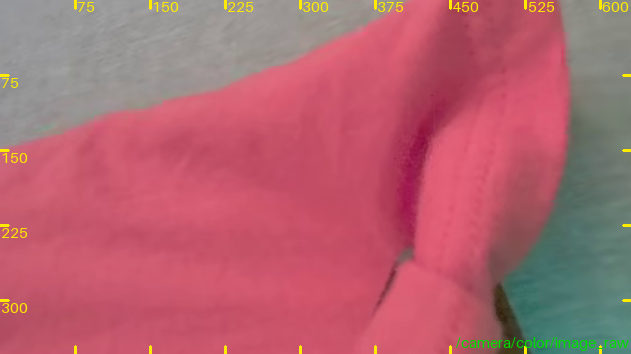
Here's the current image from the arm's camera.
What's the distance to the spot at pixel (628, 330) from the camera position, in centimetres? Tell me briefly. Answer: The camera is 8.8 centimetres from the spot at pixel (628, 330).
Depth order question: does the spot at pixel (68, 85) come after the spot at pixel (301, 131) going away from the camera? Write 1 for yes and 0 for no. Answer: 1
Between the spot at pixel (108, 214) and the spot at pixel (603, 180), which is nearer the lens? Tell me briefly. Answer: That would be the spot at pixel (603, 180).
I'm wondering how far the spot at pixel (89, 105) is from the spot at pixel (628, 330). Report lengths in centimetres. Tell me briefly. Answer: About 16.4 centimetres, straight-line.
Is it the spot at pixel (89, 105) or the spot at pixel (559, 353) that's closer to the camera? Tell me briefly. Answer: Should be the spot at pixel (559, 353).
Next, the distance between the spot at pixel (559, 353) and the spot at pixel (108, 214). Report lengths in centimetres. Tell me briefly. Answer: Best guess: 10.4 centimetres.
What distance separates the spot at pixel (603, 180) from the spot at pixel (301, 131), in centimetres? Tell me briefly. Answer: Looks like 6.6 centimetres.
